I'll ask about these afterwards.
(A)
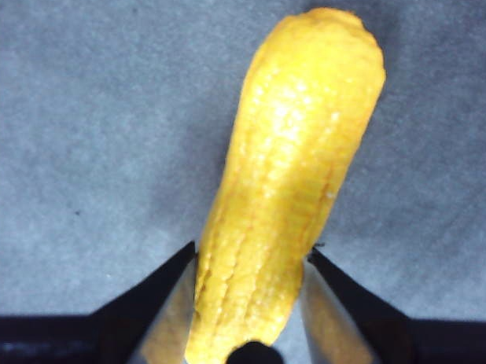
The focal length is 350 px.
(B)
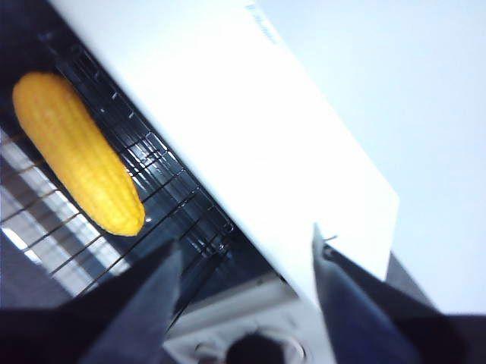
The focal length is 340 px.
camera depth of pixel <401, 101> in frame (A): 135 millimeters
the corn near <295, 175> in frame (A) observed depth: 107 millimeters
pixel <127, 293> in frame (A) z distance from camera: 96 millimeters
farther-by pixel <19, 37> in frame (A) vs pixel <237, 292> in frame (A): 22 millimeters
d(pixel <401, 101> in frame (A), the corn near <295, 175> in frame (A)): 61 millimeters
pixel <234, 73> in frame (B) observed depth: 244 millimeters
